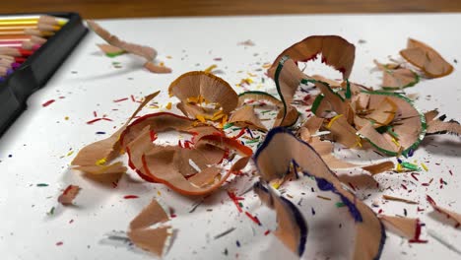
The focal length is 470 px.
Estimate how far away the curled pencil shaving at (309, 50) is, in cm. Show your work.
Edge pixels: (273, 62), (353, 63)
Physical span ≈ 2.0 cm
Apparent span = √((353 − 273)² + (63 − 62)²) = 80 px
Depth = focal length × physical span / apparent span = 470 × 2.0 / 80 = 11.8 cm
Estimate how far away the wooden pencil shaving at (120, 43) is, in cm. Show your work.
Edge pixels: (87, 24), (156, 56)
Physical span ≈ 2.5 cm
Apparent span = √((156 − 87)² + (56 − 24)²) = 76 px
Depth = focal length × physical span / apparent span = 470 × 2.5 / 76 = 15.5 cm
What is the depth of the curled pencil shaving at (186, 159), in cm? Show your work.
Edge pixels: (127, 127), (240, 170)
Physical span ≈ 2.6 cm
Apparent span = √((240 − 127)² + (170 − 127)²) = 121 px
Depth = focal length × physical span / apparent span = 470 × 2.6 / 121 = 10.1 cm
